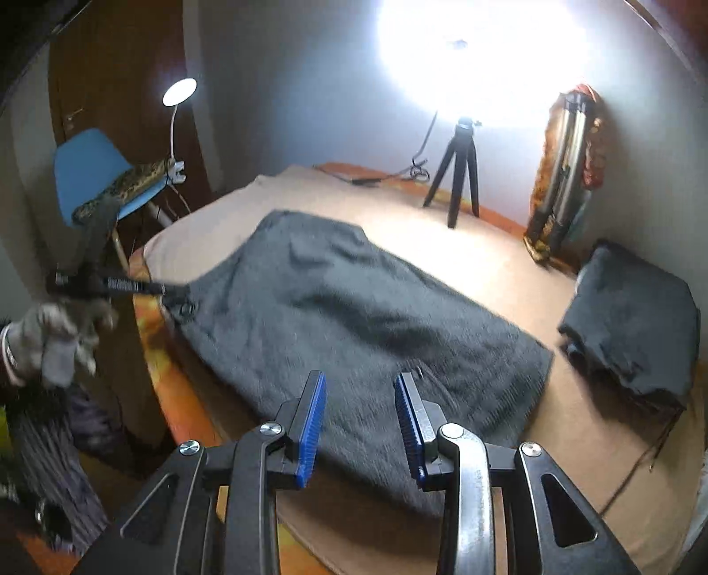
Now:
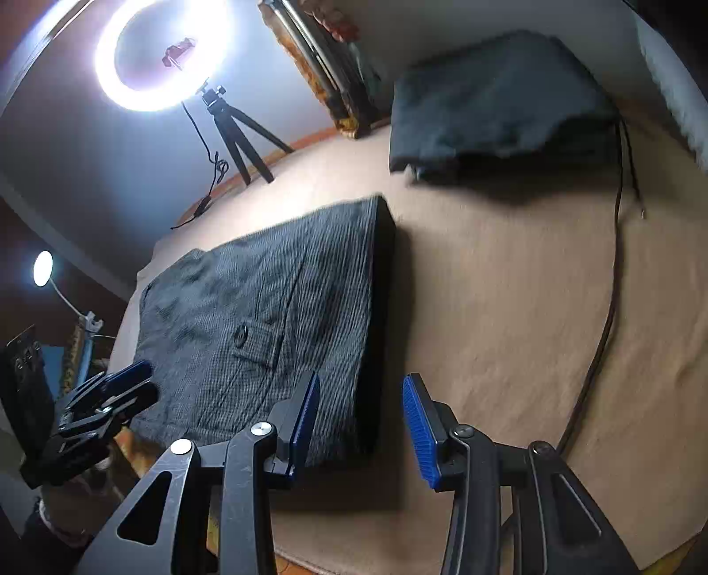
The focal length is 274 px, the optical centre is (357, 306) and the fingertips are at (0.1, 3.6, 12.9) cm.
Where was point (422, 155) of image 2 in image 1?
[586, 344]
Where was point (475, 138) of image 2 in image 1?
[616, 358]
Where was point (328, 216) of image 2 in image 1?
[527, 346]
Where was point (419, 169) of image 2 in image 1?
[573, 346]
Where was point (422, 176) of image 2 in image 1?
[571, 352]
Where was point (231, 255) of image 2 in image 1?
[410, 279]
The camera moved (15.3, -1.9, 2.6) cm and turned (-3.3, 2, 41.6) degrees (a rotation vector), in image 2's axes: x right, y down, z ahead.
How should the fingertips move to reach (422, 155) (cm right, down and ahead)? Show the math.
Match in image 1: (586, 344)
Lens distortion: too large to triangulate
Depth ≈ 20.5 cm
Right of the camera ≈ 5.6 cm
Down from the camera ≈ -13.0 cm
Offset = (right, down, depth) − fingertips = (5.6, -13.0, 20.5) − (0.1, 3.6, 12.9) = (5.5, -16.6, 7.6) cm
If I closed now, would that point be between the fingertips? no
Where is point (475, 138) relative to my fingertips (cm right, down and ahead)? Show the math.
Match in image 1: (616, 358)
Lens distortion: too large to triangulate
Depth ≈ 18.2 cm
Right of the camera ≈ 9.9 cm
Down from the camera ≈ -14.1 cm
Offset = (right, down, depth) − fingertips = (9.9, -14.1, 18.2) − (0.1, 3.6, 12.9) = (9.8, -17.7, 5.3) cm
If I closed now, would that point be between the fingertips? no
